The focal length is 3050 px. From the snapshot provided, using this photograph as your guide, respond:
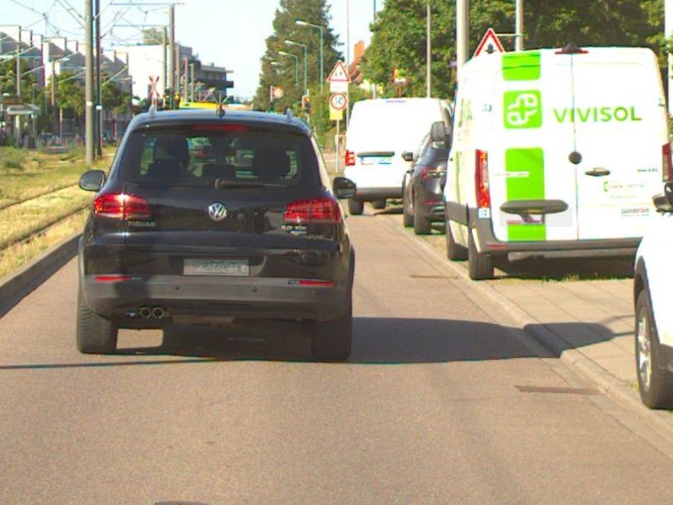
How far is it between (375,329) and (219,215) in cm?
433

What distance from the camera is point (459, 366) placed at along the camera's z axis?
66.5 ft

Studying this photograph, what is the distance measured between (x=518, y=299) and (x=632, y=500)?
14.6m

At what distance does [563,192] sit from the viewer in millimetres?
29593

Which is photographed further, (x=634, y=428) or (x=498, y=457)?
(x=634, y=428)

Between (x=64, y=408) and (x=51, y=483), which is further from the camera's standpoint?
(x=64, y=408)

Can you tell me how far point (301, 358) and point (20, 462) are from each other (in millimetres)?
6585

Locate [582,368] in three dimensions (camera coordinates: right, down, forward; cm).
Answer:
(166, 78, 2070)

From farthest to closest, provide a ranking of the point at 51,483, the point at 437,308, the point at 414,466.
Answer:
1. the point at 437,308
2. the point at 414,466
3. the point at 51,483

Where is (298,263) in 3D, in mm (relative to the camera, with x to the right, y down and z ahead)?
(-242, 69, 19340)

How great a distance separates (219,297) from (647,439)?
430cm

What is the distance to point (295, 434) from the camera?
51.3 feet

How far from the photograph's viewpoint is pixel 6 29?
2411 inches

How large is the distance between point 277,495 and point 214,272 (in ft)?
22.2

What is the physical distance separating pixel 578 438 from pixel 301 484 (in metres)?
2.68

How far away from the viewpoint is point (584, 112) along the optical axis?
97.0ft

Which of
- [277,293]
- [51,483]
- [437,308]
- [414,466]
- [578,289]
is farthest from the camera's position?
[578,289]

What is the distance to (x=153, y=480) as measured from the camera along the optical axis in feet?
44.0

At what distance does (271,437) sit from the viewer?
50.1 ft

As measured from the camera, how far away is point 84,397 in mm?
17127

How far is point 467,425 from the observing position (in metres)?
16.2

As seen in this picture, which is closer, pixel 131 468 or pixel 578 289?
pixel 131 468

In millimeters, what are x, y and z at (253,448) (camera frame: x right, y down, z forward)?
(-403, 940, 14802)
